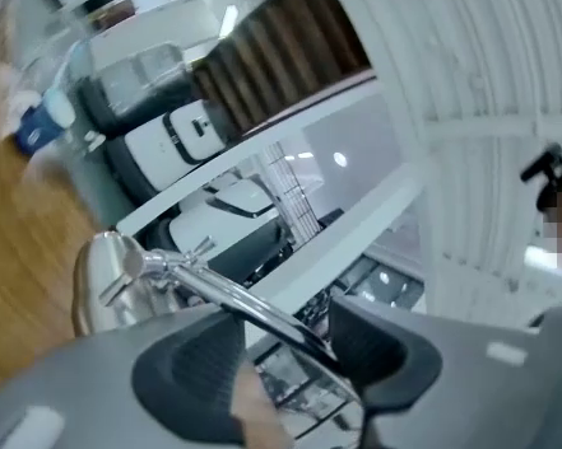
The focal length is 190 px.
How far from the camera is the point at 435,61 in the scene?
0.927 m

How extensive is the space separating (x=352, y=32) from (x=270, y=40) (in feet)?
2.870

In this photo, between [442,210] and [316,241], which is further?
[442,210]

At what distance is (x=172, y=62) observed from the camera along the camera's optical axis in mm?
1290

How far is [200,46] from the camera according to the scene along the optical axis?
6.580 ft

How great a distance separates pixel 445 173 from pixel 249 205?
185.6cm

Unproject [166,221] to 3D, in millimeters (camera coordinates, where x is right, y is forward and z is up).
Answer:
(-866, 1334, 6)

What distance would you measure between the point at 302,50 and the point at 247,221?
182.3cm

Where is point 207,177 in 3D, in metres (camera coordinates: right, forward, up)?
(-0.407, 0.995, 0.254)

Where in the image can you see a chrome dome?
[107,288]

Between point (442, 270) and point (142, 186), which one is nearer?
point (142, 186)

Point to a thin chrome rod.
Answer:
(242, 313)

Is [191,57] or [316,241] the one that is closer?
[316,241]

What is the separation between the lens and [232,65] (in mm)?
1834

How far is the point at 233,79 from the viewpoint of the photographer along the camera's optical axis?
6.393ft

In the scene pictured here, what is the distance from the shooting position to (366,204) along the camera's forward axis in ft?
4.482

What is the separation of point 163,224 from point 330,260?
1200 millimetres

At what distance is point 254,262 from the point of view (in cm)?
145.1

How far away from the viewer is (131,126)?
1393 mm
